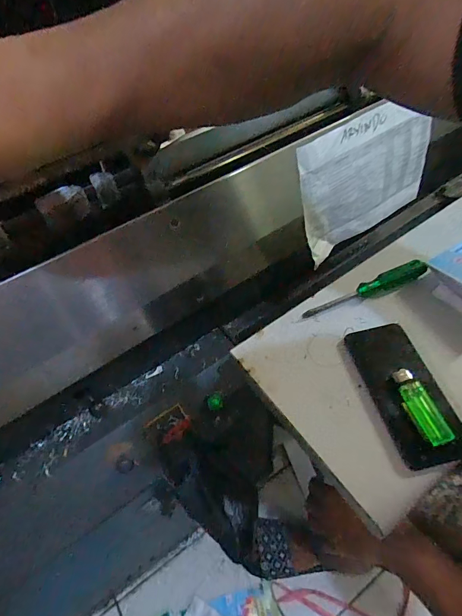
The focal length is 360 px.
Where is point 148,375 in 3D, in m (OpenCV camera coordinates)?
(-0.136, 0.111, 0.596)

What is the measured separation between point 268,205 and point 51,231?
10.90 inches

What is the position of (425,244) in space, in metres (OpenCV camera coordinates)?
(0.293, -0.096, 0.546)

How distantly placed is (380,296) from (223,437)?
325 millimetres

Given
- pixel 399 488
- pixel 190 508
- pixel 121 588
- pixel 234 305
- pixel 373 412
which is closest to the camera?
pixel 399 488

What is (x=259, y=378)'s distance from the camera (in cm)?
43.2

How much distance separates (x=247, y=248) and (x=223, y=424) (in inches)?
11.14

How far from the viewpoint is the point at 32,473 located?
1.734ft

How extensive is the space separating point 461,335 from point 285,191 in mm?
291

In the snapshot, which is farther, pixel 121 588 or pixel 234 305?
pixel 121 588

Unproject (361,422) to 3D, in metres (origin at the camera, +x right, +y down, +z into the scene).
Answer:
(0.141, 0.124, 0.393)

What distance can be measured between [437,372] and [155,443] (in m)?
0.401

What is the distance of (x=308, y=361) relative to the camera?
1.446ft

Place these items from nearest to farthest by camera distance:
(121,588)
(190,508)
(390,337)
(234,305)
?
(390,337) → (190,508) → (234,305) → (121,588)

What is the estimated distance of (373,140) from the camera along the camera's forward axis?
55.8cm

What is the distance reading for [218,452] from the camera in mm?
577

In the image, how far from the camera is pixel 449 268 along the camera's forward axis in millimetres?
460

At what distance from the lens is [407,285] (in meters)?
0.487

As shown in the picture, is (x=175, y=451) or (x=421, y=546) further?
(x=175, y=451)

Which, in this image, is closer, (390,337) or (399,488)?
(399,488)

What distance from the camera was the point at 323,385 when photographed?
0.420m

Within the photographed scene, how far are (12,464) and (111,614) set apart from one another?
55.6cm

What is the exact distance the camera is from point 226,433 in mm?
585
